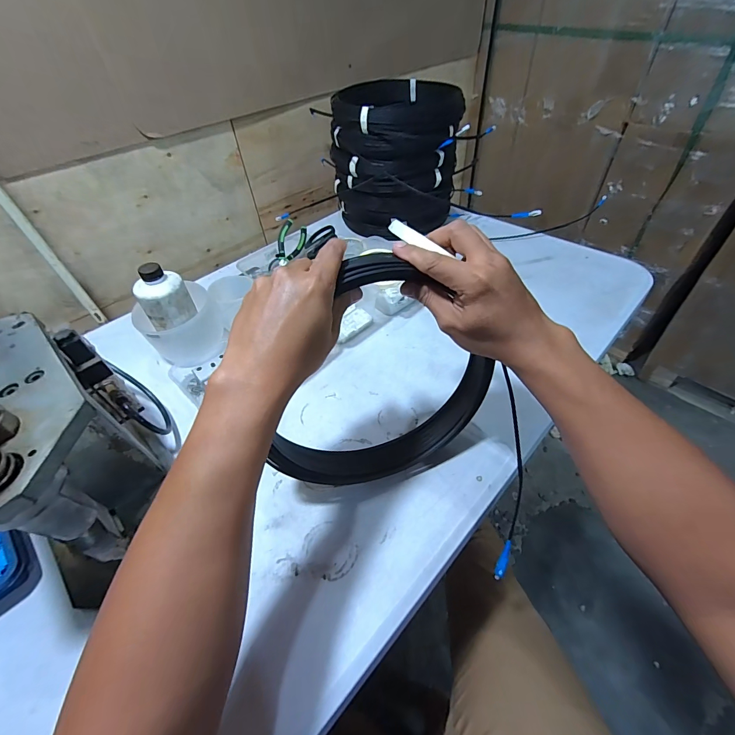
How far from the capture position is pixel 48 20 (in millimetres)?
540

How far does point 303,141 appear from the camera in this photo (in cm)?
92.2

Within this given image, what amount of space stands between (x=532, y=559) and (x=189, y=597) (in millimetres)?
1076

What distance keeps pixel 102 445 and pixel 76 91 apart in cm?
63.4

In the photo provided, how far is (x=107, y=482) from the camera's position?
386 millimetres

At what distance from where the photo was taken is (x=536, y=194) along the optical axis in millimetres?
1318

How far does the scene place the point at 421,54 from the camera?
104.8 cm

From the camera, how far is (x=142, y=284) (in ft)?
1.74

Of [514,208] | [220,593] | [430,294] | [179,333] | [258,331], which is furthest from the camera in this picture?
[514,208]

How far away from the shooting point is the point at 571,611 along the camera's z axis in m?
0.92

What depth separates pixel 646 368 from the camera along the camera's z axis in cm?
136.1

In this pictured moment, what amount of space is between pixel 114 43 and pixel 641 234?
1442 millimetres

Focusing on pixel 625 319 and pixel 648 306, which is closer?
pixel 625 319

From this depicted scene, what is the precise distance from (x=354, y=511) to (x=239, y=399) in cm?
24.9

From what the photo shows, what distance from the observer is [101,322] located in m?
0.71

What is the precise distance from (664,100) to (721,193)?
0.30 m

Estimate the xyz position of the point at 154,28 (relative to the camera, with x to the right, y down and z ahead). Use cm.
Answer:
(-38.1, -60.7, 62.4)

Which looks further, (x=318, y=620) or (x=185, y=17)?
(x=185, y=17)

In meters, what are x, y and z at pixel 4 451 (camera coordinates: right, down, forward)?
(-0.256, 0.059, 0.246)

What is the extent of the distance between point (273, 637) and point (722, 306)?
57.22 inches

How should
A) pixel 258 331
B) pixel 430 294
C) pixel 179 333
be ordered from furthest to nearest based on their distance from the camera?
1. pixel 179 333
2. pixel 430 294
3. pixel 258 331

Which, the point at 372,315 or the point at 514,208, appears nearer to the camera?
the point at 372,315

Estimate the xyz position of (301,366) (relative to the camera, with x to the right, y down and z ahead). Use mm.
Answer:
(-51, -1, 268)
